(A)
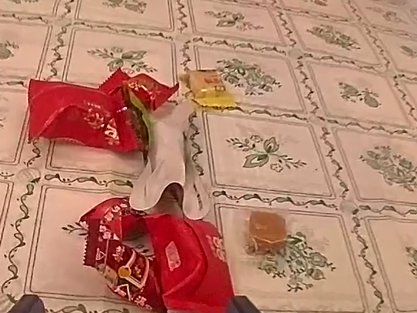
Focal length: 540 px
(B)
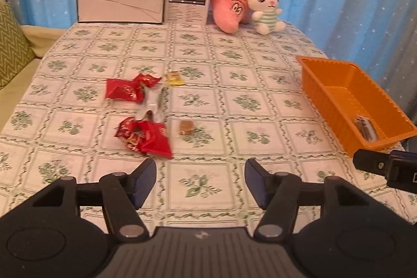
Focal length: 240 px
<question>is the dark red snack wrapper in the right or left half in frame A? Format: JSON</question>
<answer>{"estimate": "left"}</answer>
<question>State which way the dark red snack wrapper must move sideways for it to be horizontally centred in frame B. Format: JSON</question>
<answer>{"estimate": "right"}</answer>
